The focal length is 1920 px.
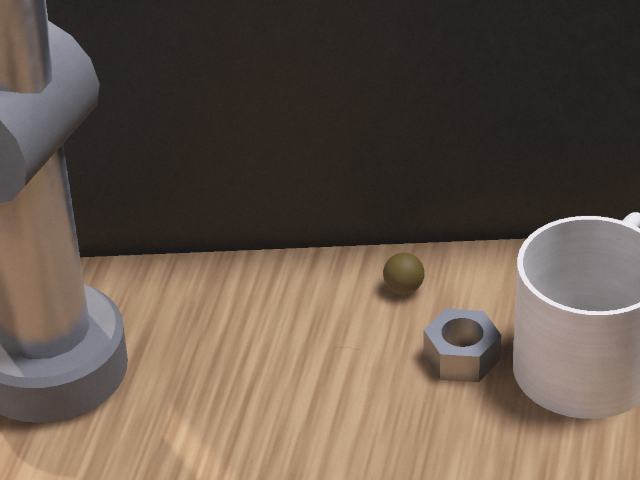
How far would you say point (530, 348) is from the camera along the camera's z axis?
106.3cm

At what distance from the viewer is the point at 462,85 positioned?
43.91 inches

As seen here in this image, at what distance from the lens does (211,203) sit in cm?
116.7

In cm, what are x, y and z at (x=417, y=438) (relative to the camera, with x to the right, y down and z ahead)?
(5.4, 11.0, 106.5)

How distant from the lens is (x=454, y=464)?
1.049 m

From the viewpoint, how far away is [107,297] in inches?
43.84

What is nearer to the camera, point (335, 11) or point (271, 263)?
point (335, 11)

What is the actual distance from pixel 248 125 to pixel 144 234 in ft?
0.345

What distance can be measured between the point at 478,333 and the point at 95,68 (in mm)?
268

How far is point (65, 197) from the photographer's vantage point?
3.353 feet

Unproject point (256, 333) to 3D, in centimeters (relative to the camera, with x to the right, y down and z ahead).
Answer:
(-3.7, 5.5, 113.4)

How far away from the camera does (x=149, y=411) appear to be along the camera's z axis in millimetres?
1087

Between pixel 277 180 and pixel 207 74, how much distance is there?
0.088 metres

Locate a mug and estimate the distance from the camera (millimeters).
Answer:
(572, 341), 1037 millimeters

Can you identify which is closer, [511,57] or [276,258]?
[511,57]

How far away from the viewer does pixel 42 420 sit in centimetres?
107.7

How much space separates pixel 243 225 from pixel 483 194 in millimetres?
148
